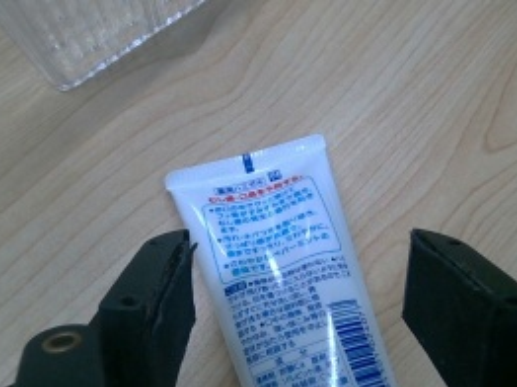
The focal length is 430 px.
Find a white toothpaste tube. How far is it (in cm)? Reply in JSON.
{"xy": [259, 204], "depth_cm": 15.1}
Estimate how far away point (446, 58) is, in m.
0.184
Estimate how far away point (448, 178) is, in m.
0.169
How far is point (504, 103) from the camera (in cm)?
17.9
